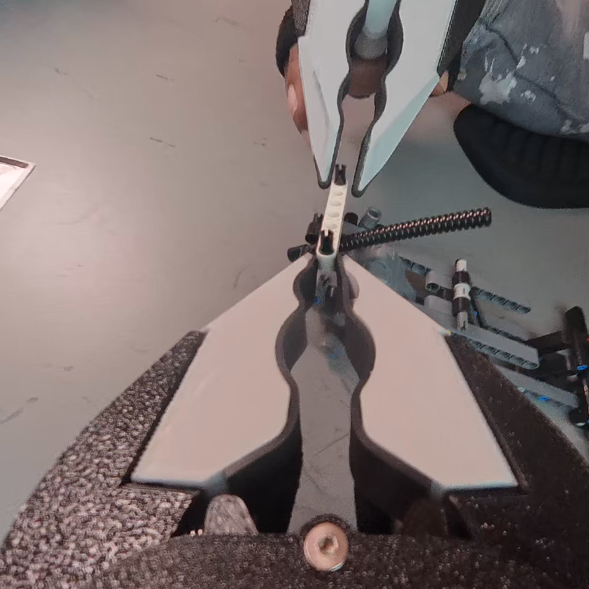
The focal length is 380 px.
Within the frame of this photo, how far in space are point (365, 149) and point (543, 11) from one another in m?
0.224

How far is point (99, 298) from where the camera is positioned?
202 mm

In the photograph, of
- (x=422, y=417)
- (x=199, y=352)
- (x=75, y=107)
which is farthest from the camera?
(x=75, y=107)

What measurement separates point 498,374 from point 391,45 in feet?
0.570

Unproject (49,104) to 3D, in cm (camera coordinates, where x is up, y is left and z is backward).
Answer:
(12.4, 15.8, -27.1)

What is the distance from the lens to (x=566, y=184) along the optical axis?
0.978 feet

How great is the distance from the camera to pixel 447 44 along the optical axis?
170 millimetres

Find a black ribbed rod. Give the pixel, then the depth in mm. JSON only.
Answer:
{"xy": [419, 230], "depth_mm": 149}

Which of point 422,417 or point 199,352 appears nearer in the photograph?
point 422,417

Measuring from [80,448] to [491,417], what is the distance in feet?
0.250

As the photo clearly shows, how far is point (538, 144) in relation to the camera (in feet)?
1.050

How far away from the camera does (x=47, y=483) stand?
69mm

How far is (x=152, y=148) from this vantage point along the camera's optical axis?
0.267 m

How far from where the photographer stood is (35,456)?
161 mm

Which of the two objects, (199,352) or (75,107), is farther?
(75,107)

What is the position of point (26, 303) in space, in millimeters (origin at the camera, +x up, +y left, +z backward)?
(-4, 125, -195)

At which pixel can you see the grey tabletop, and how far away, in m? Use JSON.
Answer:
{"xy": [120, 80], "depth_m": 0.298}

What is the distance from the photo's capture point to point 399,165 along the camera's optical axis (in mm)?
303

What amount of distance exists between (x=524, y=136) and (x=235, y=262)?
28.3 centimetres
